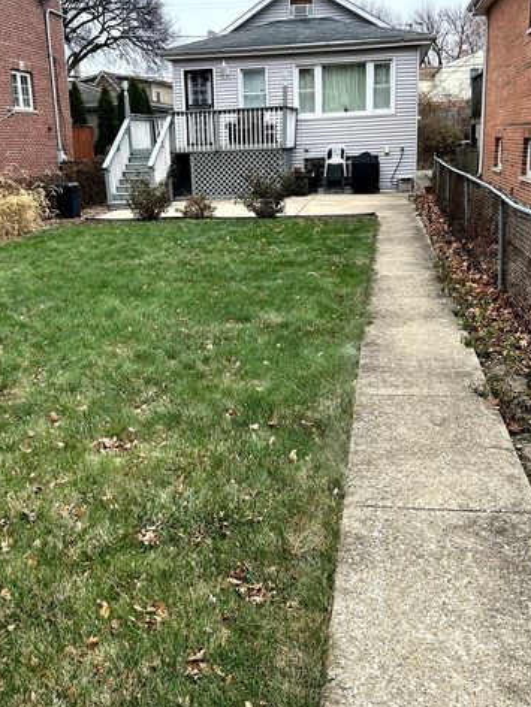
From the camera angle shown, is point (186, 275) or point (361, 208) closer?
point (186, 275)

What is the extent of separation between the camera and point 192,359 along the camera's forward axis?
17.5ft

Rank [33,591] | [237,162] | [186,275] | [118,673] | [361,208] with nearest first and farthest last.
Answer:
[118,673] < [33,591] < [186,275] < [361,208] < [237,162]

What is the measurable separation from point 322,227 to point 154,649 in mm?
10377

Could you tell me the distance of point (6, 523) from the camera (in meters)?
3.12

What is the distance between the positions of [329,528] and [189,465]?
94 cm

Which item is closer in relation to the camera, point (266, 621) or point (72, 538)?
point (266, 621)

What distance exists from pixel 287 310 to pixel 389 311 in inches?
38.3

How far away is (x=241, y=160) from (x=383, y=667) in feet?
58.2

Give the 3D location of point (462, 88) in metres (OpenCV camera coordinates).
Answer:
(13.46, -18.08, 47.06)

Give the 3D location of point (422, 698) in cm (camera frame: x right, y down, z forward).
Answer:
(46, 102, 209)

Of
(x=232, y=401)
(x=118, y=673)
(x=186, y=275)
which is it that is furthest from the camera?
(x=186, y=275)

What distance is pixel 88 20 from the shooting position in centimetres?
4251

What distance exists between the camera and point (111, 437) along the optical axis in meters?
4.04

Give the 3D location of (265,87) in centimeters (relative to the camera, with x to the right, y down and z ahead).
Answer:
(0, -782, 2001)

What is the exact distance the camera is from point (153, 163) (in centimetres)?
1716

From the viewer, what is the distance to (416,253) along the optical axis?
9.50 metres

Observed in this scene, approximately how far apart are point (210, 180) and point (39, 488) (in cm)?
1654

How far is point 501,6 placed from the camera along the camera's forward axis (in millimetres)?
14570

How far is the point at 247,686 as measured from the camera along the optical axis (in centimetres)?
215

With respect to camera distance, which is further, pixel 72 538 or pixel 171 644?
pixel 72 538

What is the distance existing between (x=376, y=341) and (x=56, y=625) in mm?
3785

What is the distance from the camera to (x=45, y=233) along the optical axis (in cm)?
1276
